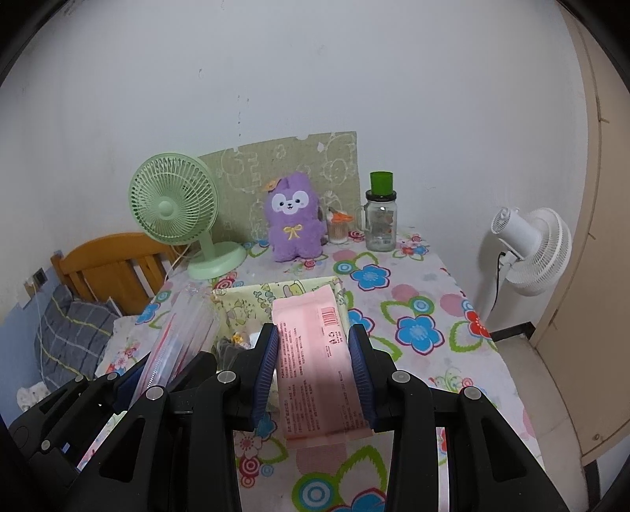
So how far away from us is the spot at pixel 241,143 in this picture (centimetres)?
56.3 centimetres

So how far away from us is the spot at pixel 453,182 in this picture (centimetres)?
60.2 centimetres

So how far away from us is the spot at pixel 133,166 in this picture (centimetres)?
56.3 centimetres

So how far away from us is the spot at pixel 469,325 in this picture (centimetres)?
33.9 centimetres

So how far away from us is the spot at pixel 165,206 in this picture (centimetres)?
41.1 centimetres

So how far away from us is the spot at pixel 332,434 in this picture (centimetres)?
8.8 centimetres

